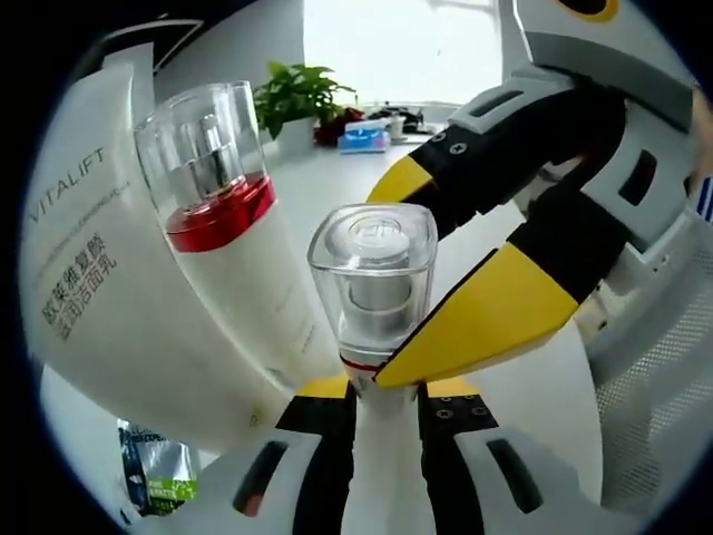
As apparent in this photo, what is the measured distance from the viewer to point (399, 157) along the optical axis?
552 millimetres

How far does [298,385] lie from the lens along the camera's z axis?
0.116m

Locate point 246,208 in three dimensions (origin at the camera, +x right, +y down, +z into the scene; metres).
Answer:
(-0.041, -0.021, 0.064)

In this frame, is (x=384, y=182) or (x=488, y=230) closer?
(x=384, y=182)

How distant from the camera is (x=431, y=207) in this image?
0.072 meters

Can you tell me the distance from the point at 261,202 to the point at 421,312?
0.062 m

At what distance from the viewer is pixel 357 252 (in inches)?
2.06

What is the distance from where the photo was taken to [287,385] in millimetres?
115

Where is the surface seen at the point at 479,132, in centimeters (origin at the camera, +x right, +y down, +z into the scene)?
(3.3, -4.6, 6.1)

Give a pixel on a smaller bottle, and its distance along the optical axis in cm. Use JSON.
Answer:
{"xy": [373, 279], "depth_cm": 5.1}

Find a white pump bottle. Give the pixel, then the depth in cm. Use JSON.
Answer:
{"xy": [240, 240], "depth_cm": 6.2}

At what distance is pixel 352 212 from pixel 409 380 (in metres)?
0.043

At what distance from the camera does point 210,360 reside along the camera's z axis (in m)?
0.152

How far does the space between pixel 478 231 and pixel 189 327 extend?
1.130 ft

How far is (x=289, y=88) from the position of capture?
54.8 cm

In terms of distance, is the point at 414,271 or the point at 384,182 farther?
the point at 384,182

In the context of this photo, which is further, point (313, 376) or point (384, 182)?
point (313, 376)

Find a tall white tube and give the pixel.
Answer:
[111, 279]

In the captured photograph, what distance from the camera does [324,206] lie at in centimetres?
34.3

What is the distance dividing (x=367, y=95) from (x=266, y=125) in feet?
4.731
